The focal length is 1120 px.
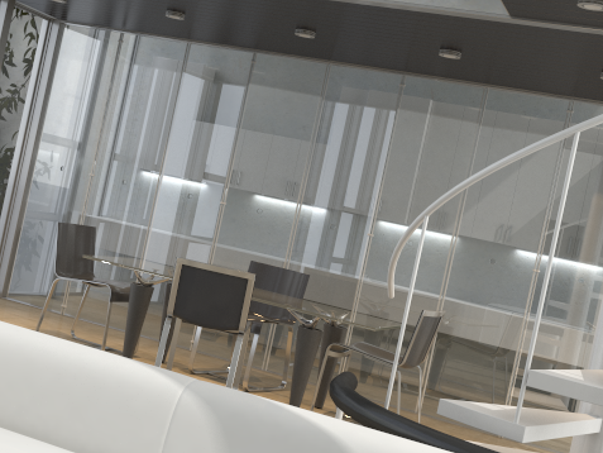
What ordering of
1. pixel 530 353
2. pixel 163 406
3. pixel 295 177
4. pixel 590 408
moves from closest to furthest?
pixel 163 406, pixel 530 353, pixel 590 408, pixel 295 177

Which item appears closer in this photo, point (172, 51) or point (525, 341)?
point (525, 341)

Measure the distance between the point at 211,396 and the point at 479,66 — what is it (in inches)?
198

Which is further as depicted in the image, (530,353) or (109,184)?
(109,184)

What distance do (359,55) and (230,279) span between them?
2.43m

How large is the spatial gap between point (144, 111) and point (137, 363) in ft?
20.6

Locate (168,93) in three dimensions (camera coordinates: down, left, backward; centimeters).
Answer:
(-121, 120, -1005)

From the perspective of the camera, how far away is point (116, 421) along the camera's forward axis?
12.9 ft

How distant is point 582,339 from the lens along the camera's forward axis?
29.2 feet

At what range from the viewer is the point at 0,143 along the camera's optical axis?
10069 millimetres

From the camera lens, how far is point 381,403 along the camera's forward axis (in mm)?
9323

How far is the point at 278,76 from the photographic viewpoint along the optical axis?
9.72 metres

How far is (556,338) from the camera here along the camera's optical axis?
894 cm

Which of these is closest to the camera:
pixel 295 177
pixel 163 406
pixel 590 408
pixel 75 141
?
pixel 163 406

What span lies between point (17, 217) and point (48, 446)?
6.81 meters

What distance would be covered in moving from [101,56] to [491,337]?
428cm

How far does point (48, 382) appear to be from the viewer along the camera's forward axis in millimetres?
4022

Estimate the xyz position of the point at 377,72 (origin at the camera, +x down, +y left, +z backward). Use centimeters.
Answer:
(-128, -63, -946)

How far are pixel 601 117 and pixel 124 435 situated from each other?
2.02 meters

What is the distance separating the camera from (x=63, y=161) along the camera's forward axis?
1032 cm

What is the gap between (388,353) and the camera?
815 centimetres

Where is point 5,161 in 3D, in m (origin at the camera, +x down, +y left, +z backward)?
(-0.60, 2.75, -10.21)

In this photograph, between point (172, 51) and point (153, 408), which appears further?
point (172, 51)
